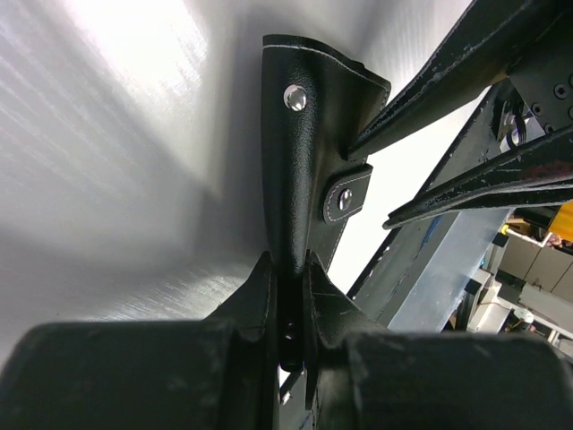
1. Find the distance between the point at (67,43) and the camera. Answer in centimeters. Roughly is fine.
Depth: 7 cm.
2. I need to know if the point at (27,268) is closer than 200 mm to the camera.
yes
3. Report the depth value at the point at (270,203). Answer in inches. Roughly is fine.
I'd estimate 4 in.
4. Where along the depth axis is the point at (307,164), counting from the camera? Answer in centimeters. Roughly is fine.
Estimated at 11 cm.
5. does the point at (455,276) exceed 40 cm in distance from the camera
yes
